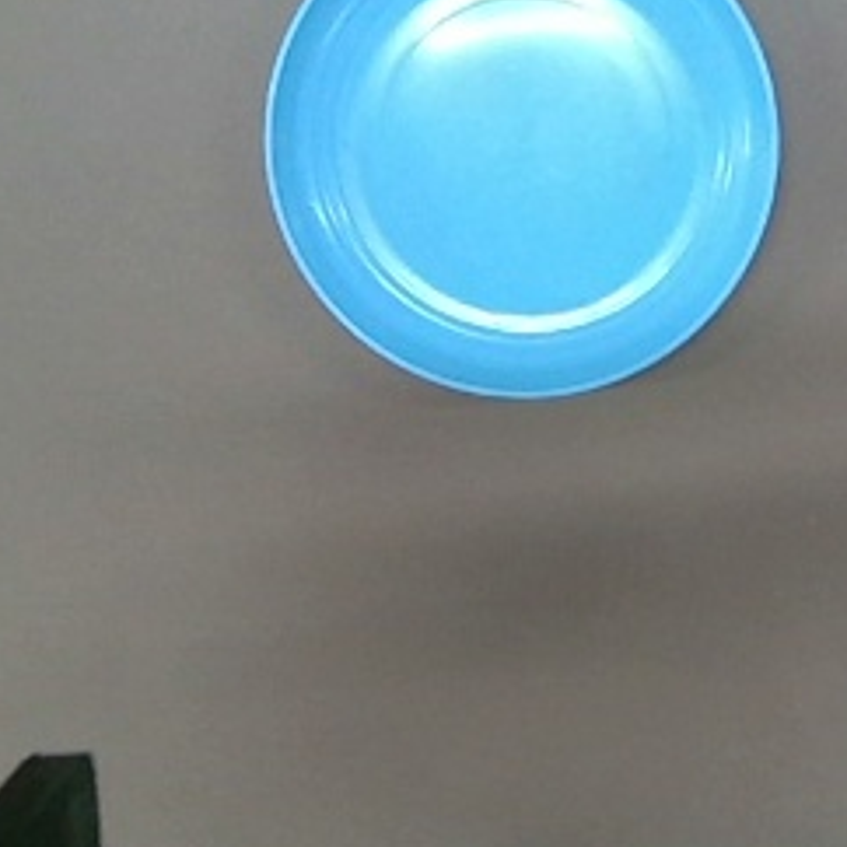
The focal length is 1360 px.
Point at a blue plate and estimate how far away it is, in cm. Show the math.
Position in the image: (519, 99)
Edges: (267, 141), (775, 141)
Span in the image = 775 − 267 = 508 px
Actual span ≈ 19.5 cm
Distance from the camera = focal length × actual span / span in the image = 1360 × 19.5 / 508 = 52.2 cm
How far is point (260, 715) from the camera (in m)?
0.582
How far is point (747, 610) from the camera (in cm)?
57.2
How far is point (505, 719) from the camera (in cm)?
58.1
